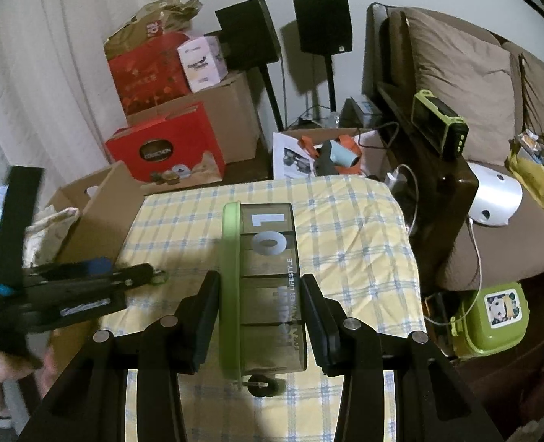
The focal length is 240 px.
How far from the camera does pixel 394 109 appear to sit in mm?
575

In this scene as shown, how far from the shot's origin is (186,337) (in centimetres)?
7.1

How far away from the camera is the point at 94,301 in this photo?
11.1 cm

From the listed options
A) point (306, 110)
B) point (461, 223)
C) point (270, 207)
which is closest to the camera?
point (270, 207)

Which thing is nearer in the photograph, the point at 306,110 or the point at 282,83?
the point at 282,83

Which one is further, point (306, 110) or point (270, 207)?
point (306, 110)

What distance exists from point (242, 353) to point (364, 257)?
0.190m

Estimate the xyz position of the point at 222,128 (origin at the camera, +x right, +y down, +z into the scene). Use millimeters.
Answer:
(-146, -277, 656)

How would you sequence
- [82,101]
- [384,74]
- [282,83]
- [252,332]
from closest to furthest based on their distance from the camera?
[252,332], [82,101], [384,74], [282,83]

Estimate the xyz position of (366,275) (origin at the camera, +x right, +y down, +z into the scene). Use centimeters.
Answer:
(10.0, 5.8, 23.2)

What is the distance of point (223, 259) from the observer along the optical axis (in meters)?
0.121

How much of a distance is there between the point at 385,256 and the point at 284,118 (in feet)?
3.017

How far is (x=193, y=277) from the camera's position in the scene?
26.9cm

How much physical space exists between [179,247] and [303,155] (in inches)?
19.48

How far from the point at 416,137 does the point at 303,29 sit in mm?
553

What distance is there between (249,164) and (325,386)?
663mm

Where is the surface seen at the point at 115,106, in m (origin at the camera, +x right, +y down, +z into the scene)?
(-0.488, -0.361, 0.552)

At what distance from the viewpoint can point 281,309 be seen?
0.109 m

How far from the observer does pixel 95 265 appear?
199 millimetres

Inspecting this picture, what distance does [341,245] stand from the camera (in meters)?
0.265

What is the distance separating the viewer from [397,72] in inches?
25.97

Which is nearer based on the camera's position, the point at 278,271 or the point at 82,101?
the point at 278,271

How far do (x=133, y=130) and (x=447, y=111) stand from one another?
2.555 ft
